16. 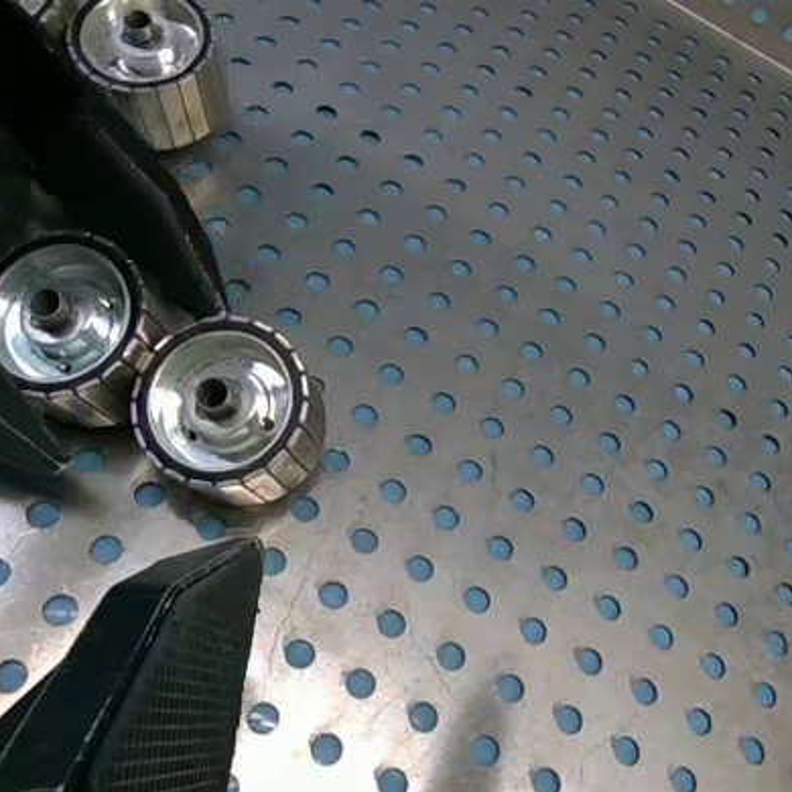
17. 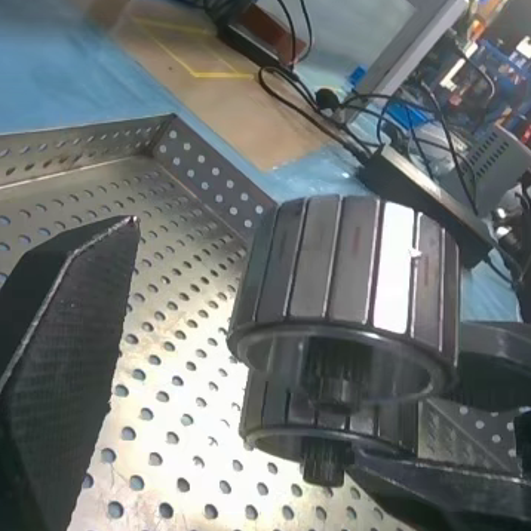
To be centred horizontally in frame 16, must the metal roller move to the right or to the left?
right

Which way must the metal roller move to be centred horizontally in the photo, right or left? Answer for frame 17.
left

